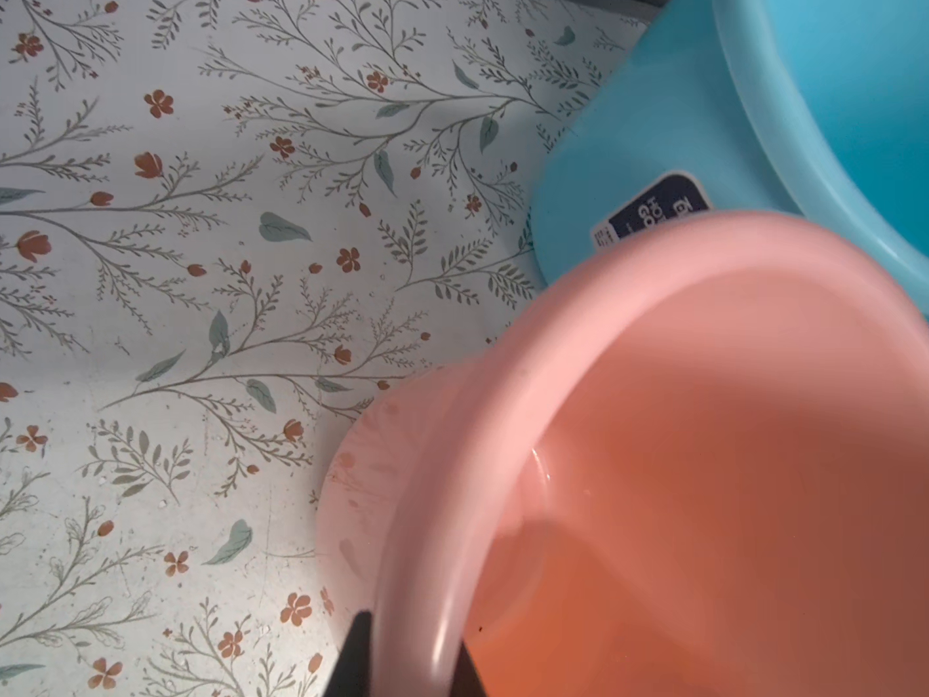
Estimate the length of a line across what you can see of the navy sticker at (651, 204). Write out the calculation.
Physical size: about 5.4 cm
Endpoints: (600, 223), (701, 186)
Size in pixels = sqrt((701 - 600)^2 + (223 - 186)^2) = 108 px
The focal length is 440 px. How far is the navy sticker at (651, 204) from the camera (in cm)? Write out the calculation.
Depth = focal length * physical size / size in pixels = 440 * 5.4 / 108 = 22.0 cm
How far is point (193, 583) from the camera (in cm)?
23.3
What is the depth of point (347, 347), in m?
0.28
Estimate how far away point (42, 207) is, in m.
0.24
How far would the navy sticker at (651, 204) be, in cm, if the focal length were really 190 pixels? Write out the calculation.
Depth = focal length * physical size / size in pixels = 190 * 5.4 / 108 = 9.5 cm
